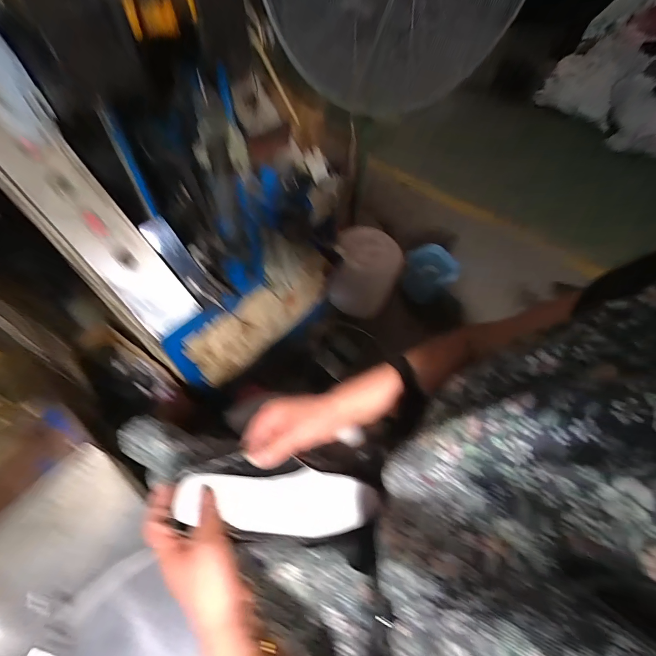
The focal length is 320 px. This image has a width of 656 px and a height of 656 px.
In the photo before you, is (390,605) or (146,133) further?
(146,133)

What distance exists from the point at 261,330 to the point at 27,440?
0.61 meters

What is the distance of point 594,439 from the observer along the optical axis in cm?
18.1

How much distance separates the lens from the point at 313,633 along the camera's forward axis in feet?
1.16

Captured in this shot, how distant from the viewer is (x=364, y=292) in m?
1.47

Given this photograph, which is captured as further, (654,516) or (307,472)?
(307,472)

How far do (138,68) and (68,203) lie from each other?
30.9 centimetres

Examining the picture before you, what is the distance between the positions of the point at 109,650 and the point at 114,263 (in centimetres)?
65.7

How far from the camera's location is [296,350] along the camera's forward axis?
1413mm

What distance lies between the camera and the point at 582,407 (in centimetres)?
18.9

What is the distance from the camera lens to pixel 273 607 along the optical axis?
0.37 metres

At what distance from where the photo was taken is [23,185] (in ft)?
2.07

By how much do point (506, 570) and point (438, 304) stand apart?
1.48 meters

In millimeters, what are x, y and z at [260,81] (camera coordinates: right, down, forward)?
(-178, -653, 850)

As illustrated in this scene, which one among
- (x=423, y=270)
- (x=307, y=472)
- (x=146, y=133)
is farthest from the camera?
(x=423, y=270)

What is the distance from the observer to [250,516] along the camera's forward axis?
0.34 metres

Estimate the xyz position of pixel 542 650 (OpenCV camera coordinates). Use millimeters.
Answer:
(103, 155, 154)

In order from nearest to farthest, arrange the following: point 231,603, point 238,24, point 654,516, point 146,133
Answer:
point 654,516, point 231,603, point 238,24, point 146,133

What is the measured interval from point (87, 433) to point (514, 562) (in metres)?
0.66

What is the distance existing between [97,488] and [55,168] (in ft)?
2.07

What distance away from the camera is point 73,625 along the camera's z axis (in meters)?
0.39

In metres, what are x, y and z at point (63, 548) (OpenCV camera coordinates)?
(-0.347, 0.289, 0.422)

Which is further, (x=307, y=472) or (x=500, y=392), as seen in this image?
(x=307, y=472)
